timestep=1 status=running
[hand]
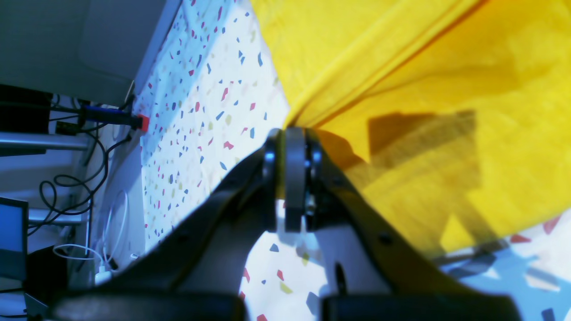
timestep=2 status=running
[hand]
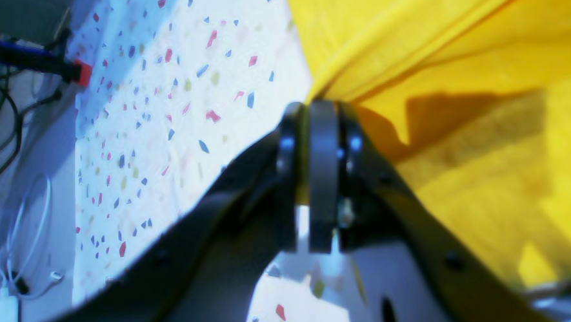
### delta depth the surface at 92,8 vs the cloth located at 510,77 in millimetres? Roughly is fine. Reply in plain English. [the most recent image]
It's 369 mm deeper.

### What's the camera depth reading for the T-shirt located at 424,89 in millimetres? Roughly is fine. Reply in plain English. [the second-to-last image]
The depth is 117 mm.

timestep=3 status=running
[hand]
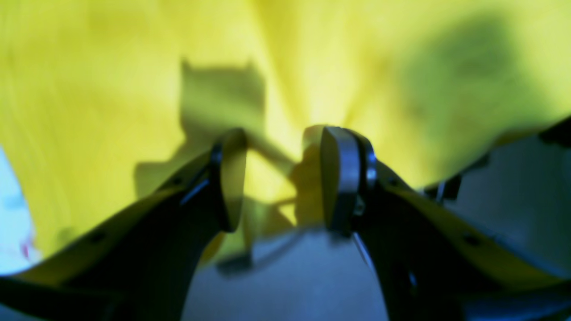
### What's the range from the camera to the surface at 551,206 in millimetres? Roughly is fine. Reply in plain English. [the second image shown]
That's 99 mm.

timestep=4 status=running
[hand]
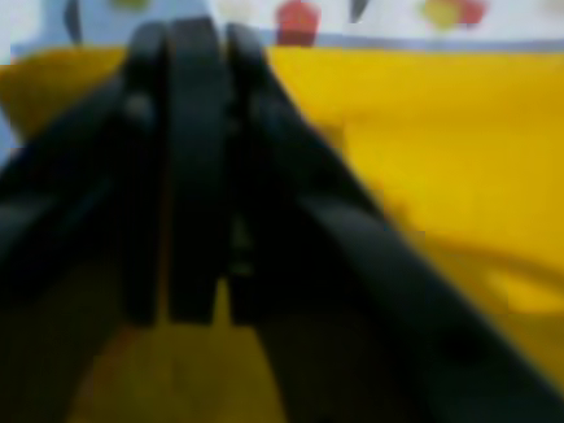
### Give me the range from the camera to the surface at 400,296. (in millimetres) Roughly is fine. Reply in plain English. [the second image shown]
It's 71 mm away.

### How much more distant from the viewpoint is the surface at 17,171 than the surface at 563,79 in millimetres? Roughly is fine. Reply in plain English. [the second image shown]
Around 611 mm deeper.

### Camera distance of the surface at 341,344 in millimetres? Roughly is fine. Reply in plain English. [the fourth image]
That's 77 mm.

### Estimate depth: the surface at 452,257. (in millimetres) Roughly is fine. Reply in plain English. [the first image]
103 mm, roughly.

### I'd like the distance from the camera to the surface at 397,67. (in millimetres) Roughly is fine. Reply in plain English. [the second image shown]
Around 128 mm.

